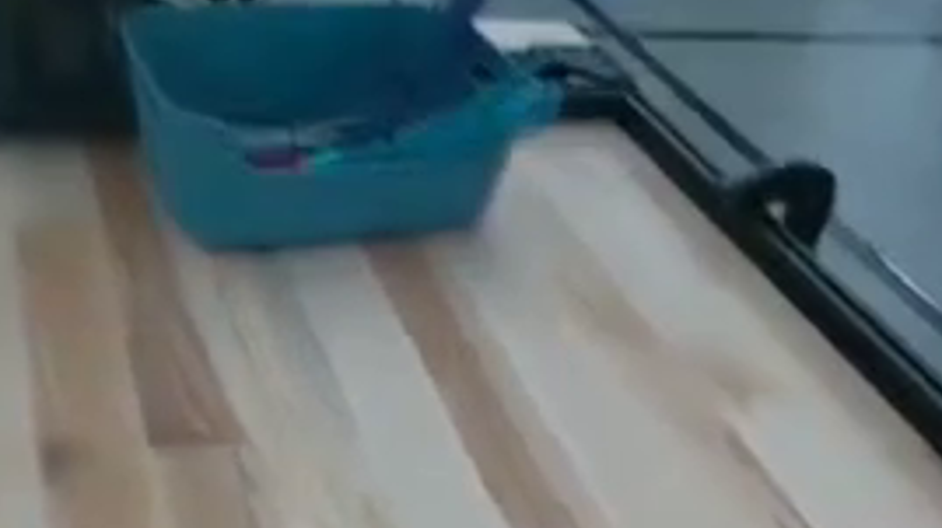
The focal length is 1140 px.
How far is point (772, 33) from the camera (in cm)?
384.4
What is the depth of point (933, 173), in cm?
309.8
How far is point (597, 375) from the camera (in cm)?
54.4
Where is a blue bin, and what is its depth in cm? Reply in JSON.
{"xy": [369, 89], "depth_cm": 68.9}
